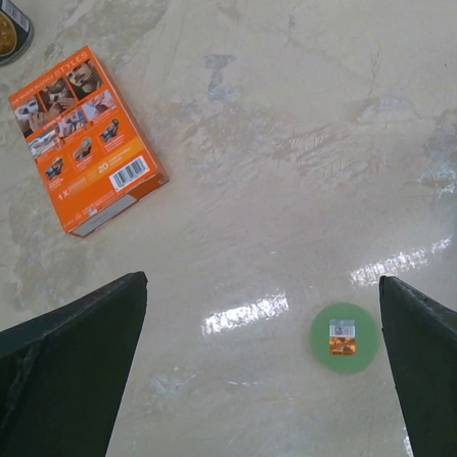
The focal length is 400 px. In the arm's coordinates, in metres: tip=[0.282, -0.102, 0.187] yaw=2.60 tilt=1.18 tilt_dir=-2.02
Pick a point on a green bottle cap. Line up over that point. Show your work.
Green bottle cap: at (344, 336)
Spot straight below the gripper: (316, 317)
Error right in the picture ≈ 0.020 m
Error up in the picture ≈ -0.014 m
Picture right, in the arm's axes = (cos(yaw), sin(yaw)) = (cos(2.60), sin(2.60)) = (-0.857, 0.516)
Picture up, in the arm's axes = (-sin(yaw), cos(yaw)) = (-0.516, -0.857)
Move = error right × picture right + error up × picture up = 0.020 × (-0.857, 0.516) + (-0.014) × (-0.516, -0.857) = (-0.010, 0.022) m
Target = tip + move = (0.282, -0.102) + (-0.010, 0.022) = (0.272, -0.080) m
Length of the move = √((-0.010)² + 0.022²) = 0.024 m
Already lined up (within 0.02 m)? 0.024 ≥ 0.02, so no
